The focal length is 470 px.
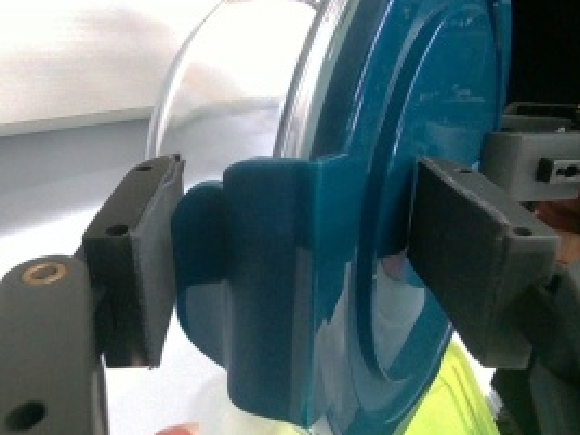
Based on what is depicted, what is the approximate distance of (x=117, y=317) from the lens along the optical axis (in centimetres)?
7.9

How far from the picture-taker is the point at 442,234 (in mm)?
102

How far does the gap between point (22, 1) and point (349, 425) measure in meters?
0.240

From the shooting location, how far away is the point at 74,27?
0.784ft

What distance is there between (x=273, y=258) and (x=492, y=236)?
0.039m

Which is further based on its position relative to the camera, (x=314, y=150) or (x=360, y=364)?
(x=360, y=364)

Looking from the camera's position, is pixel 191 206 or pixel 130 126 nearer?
pixel 191 206

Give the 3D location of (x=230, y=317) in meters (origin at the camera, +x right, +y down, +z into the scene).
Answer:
(-0.013, 0.021, 0.099)

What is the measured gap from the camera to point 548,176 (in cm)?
16.7

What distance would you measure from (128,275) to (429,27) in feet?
0.305

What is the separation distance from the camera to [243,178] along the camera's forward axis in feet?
0.289

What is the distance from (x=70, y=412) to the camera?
0.160ft

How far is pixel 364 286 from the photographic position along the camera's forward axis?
0.107 meters

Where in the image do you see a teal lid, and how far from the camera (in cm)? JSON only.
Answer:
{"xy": [410, 156], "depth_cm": 11.9}

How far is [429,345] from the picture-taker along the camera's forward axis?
0.554 ft

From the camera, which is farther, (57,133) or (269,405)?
(57,133)

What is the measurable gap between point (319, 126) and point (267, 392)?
0.055 metres

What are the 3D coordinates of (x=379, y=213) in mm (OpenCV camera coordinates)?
(20, -1, 105)

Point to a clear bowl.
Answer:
[243,63]
